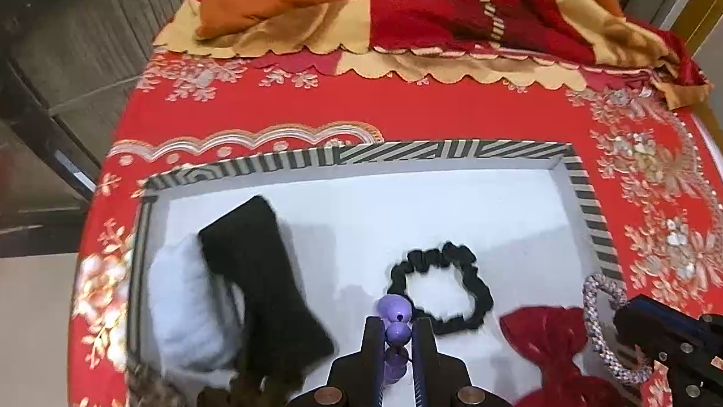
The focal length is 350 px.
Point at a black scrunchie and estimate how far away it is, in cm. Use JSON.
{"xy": [454, 255], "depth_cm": 23.0}
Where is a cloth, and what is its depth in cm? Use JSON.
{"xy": [196, 327], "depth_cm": 17.5}
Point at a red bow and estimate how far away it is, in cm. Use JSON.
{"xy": [546, 335], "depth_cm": 21.1}
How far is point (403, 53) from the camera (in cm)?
31.4
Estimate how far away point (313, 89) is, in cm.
29.2
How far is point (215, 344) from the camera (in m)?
0.176
